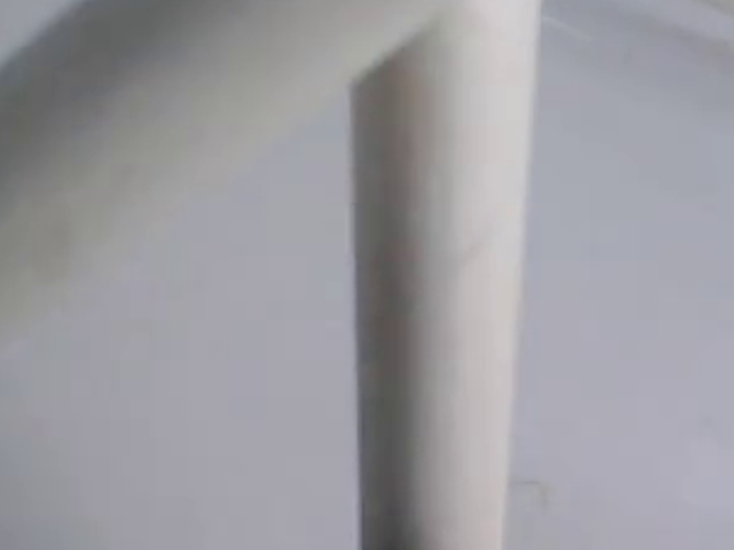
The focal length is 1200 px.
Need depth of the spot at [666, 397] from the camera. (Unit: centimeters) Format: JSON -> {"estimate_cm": 22.0}
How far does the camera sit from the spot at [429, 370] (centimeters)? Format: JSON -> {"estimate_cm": 9.5}
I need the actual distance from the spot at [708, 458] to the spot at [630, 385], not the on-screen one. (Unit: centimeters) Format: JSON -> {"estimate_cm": 2.1}
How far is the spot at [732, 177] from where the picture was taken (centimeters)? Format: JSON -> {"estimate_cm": 22.8}
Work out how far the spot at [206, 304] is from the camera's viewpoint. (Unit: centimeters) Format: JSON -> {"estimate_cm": 20.3}
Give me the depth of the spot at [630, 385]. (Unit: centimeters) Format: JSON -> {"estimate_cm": 21.8}
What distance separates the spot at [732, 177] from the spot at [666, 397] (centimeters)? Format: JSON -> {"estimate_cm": 4.4}
